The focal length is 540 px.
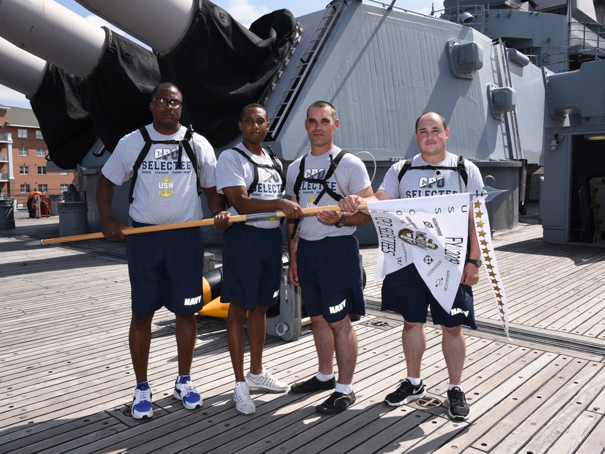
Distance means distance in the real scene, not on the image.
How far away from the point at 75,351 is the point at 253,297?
7.12ft

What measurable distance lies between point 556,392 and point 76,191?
56.1 ft

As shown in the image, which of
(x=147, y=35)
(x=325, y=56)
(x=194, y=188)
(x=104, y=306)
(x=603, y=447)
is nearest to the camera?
(x=603, y=447)

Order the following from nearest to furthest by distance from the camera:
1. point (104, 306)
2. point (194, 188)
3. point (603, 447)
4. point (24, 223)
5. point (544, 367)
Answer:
point (603, 447)
point (194, 188)
point (544, 367)
point (104, 306)
point (24, 223)

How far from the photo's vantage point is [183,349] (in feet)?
11.2

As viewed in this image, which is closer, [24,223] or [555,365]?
[555,365]

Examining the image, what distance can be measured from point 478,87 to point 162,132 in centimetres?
1065

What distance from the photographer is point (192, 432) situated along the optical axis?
3067mm

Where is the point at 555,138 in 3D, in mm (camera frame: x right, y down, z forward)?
(4922, -1721, 10666)

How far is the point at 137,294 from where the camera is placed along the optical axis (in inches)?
129

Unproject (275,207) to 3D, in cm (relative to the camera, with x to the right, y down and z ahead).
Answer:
(-16, -11, 321)

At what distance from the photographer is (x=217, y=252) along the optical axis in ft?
33.7

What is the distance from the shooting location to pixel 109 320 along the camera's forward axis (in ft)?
18.5

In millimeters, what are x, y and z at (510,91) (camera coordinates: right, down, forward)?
(4791, -3128, 12649)

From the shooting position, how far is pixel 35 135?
5663 centimetres

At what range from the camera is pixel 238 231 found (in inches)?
131

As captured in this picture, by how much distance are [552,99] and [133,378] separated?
12.4 m

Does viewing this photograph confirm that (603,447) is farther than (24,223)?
No

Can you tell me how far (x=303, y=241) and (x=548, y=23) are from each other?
68.4 feet

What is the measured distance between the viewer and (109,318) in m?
5.75

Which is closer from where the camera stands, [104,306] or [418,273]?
[418,273]

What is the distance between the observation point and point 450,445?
2.90 m

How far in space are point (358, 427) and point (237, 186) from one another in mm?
1558
